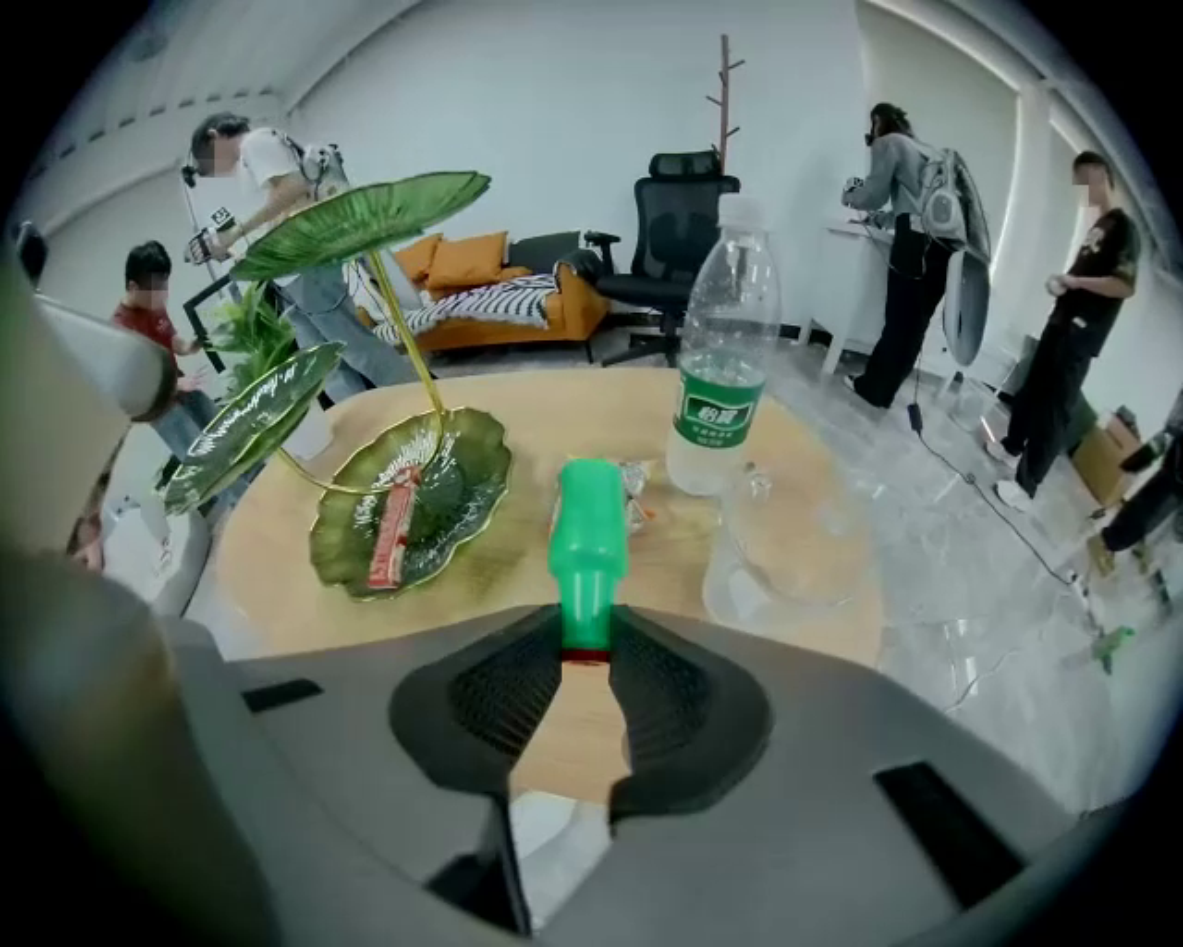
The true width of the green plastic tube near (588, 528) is 0.030 m.
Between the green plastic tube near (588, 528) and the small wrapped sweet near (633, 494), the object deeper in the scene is the small wrapped sweet.
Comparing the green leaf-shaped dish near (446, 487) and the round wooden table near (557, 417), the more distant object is the round wooden table.
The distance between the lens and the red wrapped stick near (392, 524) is 0.212 m.
